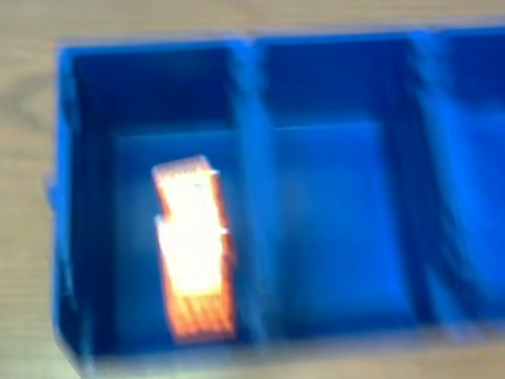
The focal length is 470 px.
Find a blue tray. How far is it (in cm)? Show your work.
Position in the image: (418, 150)
Edges: (346, 35), (361, 332)
Apparent span = √((361 - 346)² + (332 - 35)²) = 297 px
Actual span ≈ 16.1 cm
Depth = focal length × actual span / apparent span = 470 × 16.1 / 297 = 25.5 cm
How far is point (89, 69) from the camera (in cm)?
24.1
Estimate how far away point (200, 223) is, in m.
0.247
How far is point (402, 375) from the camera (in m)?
0.277
